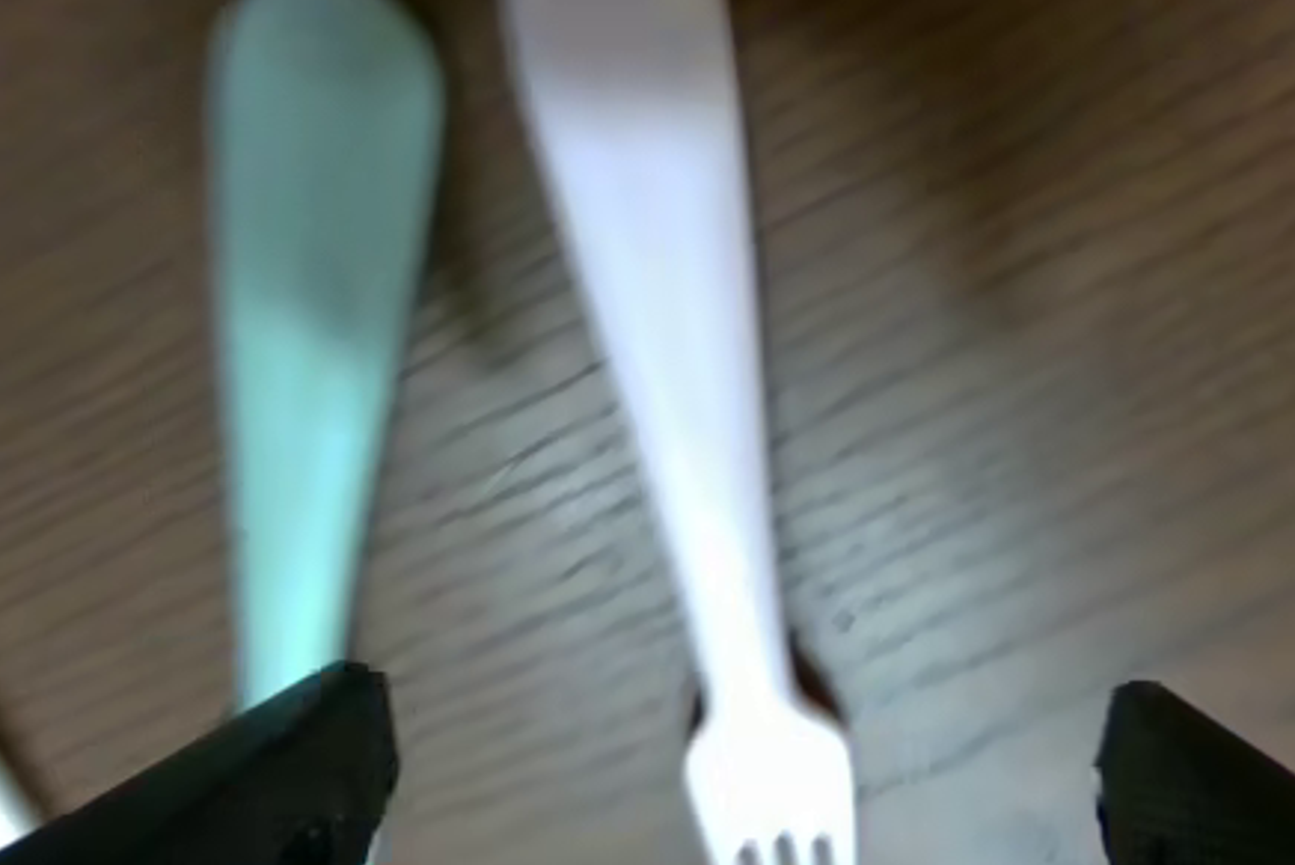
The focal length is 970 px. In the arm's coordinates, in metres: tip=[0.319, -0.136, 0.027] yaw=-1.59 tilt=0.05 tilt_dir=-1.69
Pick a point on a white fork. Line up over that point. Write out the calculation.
White fork: at (660, 310)
Spot straight below the gripper: (725, 533)
Error right in the picture ≈ -0.008 m
Error up in the picture ≈ 0.032 m
Picture right, in the arm's axes = (cos(yaw), sin(yaw)) = (cos(-1.59), sin(-1.59)) = (-0.019, -1.000)
Picture up, in the arm's axes = (-sin(yaw), cos(yaw)) = (1.000, -0.019)
Move = error right × picture right + error up × picture up = -0.008 × (-0.019, -1.000) + 0.032 × (1.000, -0.019) = (0.032, 0.007) m
Target = tip + move = (0.319, -0.136) + (0.032, 0.007) = (0.351, -0.129) m
Length of the move = √(0.032² + 0.007²) = 0.033 m
Lined up before the move (within 0.02 m)? 0.033 ≥ 0.02, so no
